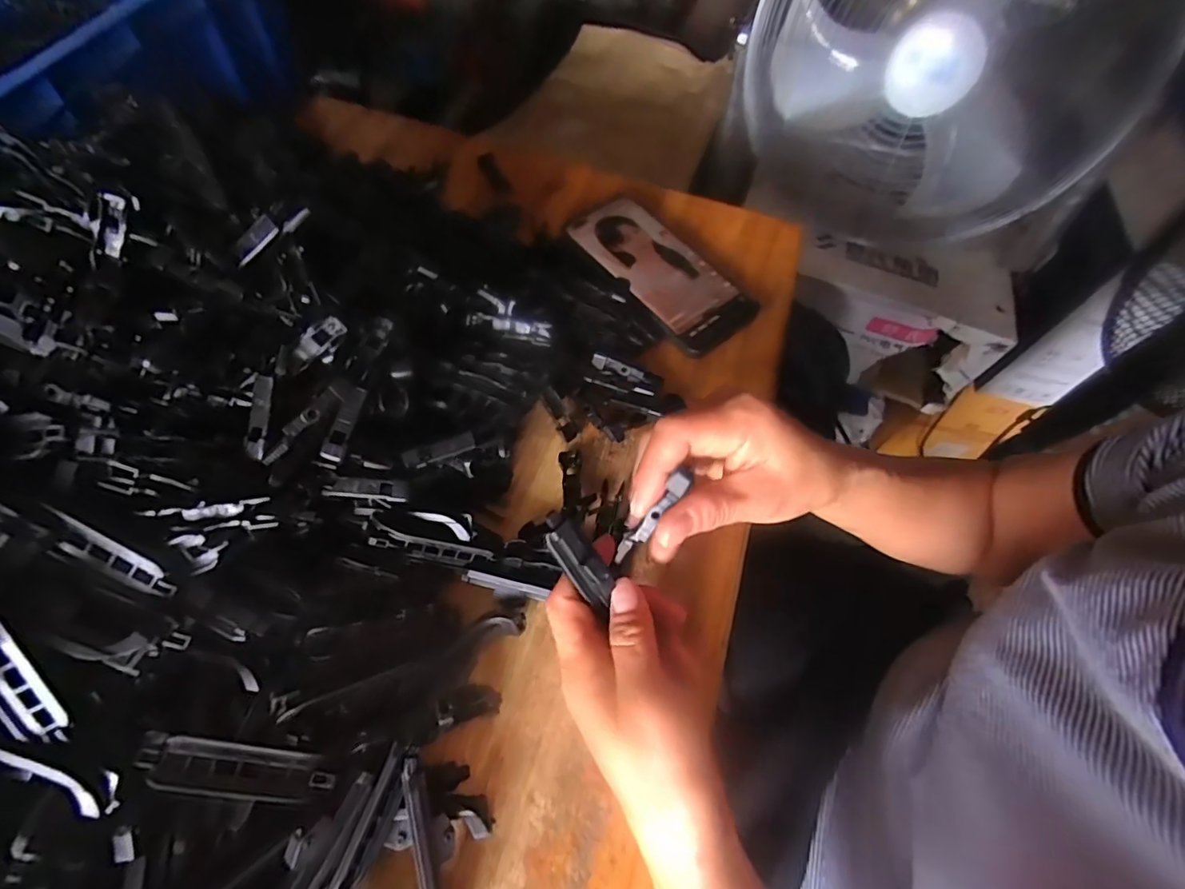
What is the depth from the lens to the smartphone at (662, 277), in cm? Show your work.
Edge pixels: (584, 212), (731, 336)
Actual size parallel to the image plane: about 15.5 cm
Size in pixels = sqrt((731 - 584)^2 + (336 - 212)^2) = 192 px
Focal length: about 530 px
Depth = focal length * actual size / size in pixels = 530 * 15.5 / 192 = 42.8 cm
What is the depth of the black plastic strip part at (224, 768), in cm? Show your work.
Edge pixels: (136, 759), (335, 783)
Actual size parallel to the image plane: about 8.3 cm
Size in pixels = sqrt((335 - 136)^2 + (783 - 759)^2) = 200 px
Depth = focal length * actual size / size in pixels = 530 * 8.3 / 200 = 22.0 cm
